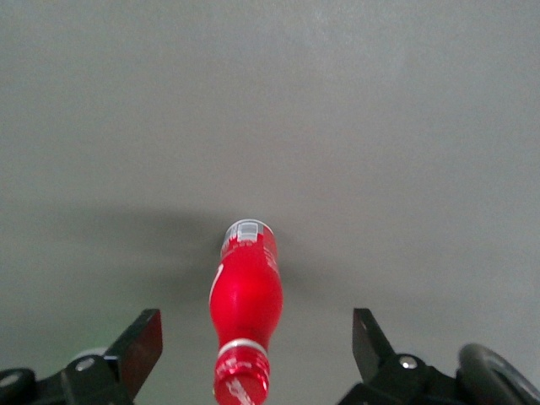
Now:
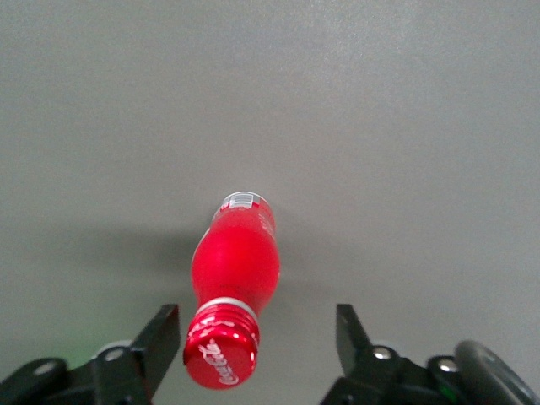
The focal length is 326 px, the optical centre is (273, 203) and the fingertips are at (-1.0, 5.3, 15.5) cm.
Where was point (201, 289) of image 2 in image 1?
[220, 329]
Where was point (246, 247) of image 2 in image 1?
[256, 288]
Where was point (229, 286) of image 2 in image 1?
[244, 327]
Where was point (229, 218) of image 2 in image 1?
[239, 257]
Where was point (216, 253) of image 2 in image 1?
[231, 296]
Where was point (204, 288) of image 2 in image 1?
[223, 328]
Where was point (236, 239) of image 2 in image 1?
[247, 280]
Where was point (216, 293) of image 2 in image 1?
[234, 334]
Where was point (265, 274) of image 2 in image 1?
[272, 311]
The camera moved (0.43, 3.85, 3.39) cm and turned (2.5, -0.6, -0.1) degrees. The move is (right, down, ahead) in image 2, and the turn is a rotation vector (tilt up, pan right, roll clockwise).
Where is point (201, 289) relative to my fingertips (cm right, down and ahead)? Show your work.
Same point in image 1: (220, 329)
Lens distortion: small
With the camera's turn undone = (220, 329) rotated by (-2.5, 0.6, 0.1) degrees = (222, 345)
Parallax in y = 345 - 289 = 56 px
Pixels from centre = 345 - 203 = 142 px
Depth = (focal length * move down - pixels from centre * move ahead) / parallax = (326 * 3.85 - 142 * 3.39) / 56 = (1255.1 - 481.38) / 56 = 773.72 / 56 = 13.8 cm
Right of the camera = (x - centre x) * depth / focal length = (201 - 273) * 13.8 / 326 = -3.0 cm
Down from the camera = (y - centre y) * depth / focal length = (289 - 203) * 13.8 / 326 = 3.6 cm
From the fingertips = (right, down, depth) - fingertips = (-3.0, 3.6, 13.8) - (-1.0, 5.3, 15.5) = (-2.0, -1.7, -1.7) cm
Would the fingertips close on that exact spot? no
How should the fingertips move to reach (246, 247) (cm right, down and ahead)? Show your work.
Same point in image 1: (256, 288)
Lens distortion: small
With the camera's turn undone = (256, 288) rotated by (-2.5, 0.6, 0.1) degrees = (259, 303)
Parallax in y = 303 - 247 = 56 px
Pixels from centre = 303 - 203 = 100 px
Depth = (focal length * move down - pixels from centre * move ahead) / parallax = (326 * 3.85 - 100 * 3.39) / 56 = (1255.1 - 339) / 56 = 916.1 / 56 = 16.4 cm
Right of the camera = (x - centre x) * depth / focal length = (246 - 273) * 16.4 / 326 = -1.4 cm
Down from the camera = (y - centre y) * depth / focal length = (247 - 203) * 16.4 / 326 = 2.2 cm
From the fingertips = (right, down, depth) - fingertips = (-1.4, 2.2, 16.4) - (-1.0, 5.3, 15.5) = (-0.4, -3.1, 0.9) cm
Would the fingertips close on that exact spot? no
